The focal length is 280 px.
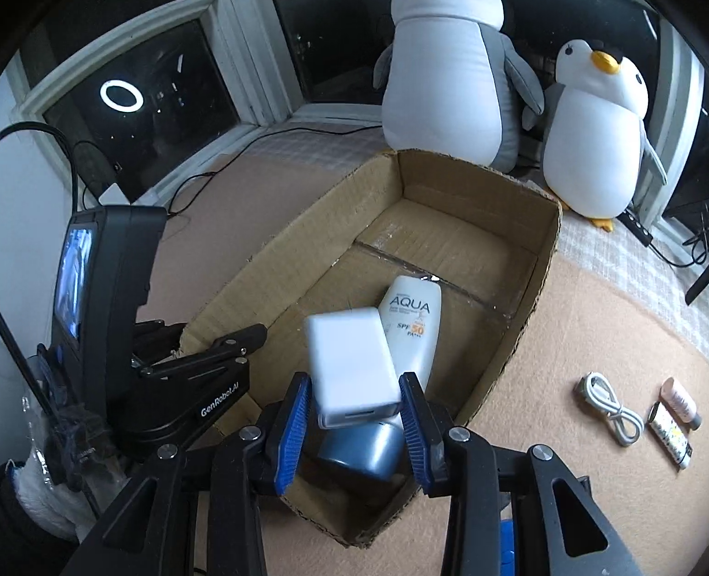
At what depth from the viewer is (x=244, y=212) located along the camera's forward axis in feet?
1.131

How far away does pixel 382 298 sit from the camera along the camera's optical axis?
0.222 meters

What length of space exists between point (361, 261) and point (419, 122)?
0.174 meters

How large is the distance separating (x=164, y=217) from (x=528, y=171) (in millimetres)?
398

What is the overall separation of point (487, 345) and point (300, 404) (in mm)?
144

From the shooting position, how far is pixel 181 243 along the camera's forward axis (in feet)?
1.120

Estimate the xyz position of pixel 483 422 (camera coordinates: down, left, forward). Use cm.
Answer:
(8.6, -8.5, 15.7)

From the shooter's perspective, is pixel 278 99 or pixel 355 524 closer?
pixel 355 524

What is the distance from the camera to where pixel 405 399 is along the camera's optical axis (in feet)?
0.325

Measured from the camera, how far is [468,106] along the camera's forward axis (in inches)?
9.07

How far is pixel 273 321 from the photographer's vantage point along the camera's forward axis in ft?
0.742

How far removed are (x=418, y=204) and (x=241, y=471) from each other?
276 millimetres

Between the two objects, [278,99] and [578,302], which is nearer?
[578,302]

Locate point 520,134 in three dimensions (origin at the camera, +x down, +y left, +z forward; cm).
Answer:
(-18.2, -19.1, 25.4)

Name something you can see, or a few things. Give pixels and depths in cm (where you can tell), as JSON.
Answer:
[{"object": "coiled white cable", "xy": [610, 401]}, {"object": "cream AQUA sunscreen tube", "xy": [415, 319], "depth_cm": 17.9}, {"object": "white charger", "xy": [348, 355], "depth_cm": 11.3}, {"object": "box", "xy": [550, 245], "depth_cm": 15.8}]

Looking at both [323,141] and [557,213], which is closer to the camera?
[557,213]

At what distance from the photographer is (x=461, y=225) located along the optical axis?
0.251 metres

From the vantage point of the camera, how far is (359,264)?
24.8 cm
